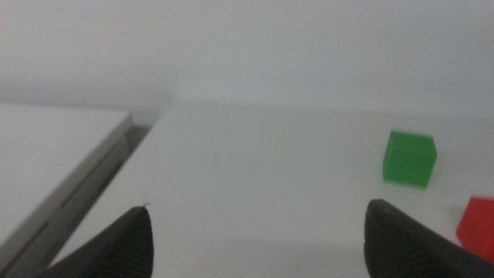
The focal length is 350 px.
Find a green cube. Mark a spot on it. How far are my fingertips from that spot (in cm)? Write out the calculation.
Where the fingertips would meet: pixel (261, 224), depth ~ 11.9 cm
Green cube: pixel (408, 157), depth ~ 42.4 cm
Ahead = object depth - fingertip depth = 42.4 - 11.9 = 30.5 cm
Right of the fingertips ~ 18.7 cm
Down from the fingertips ~ -0.8 cm
Total distance = sqrt(ahead**2 + right**2 + down**2) = sqrt(30.5**2 + 18.7**2 + (-0.8)**2) = 35.8 cm
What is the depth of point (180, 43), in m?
0.609
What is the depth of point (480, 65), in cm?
58.4
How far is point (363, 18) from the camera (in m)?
0.566
